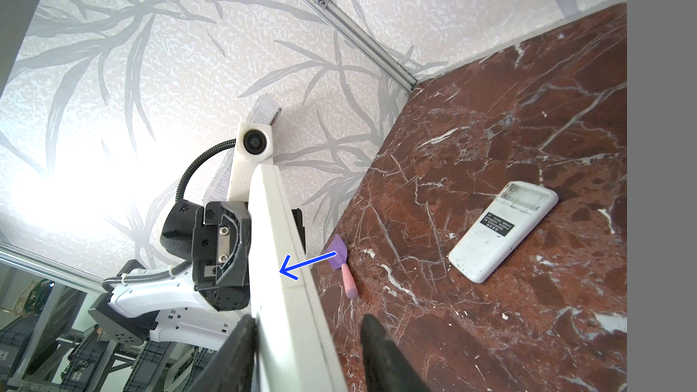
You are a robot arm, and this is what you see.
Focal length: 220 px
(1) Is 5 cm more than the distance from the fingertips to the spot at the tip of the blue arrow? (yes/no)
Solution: yes
